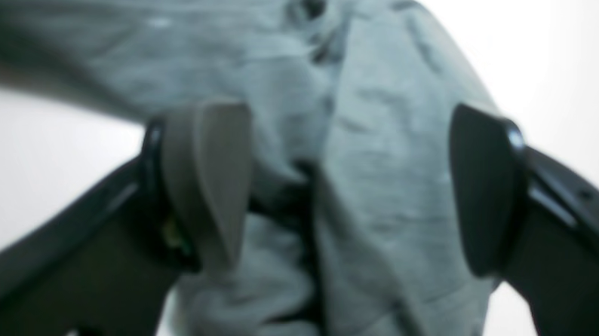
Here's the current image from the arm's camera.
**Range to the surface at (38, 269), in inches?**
Roughly 2.5 inches from the viewpoint.

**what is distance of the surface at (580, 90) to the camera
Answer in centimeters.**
It's about 34.9 centimeters away.

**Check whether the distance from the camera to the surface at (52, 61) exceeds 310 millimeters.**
no

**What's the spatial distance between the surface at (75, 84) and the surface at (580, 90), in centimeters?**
They're about 38.9 centimeters apart.

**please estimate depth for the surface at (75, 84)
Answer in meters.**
Roughly 0.208 meters from the viewpoint.

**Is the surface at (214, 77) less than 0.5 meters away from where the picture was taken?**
yes

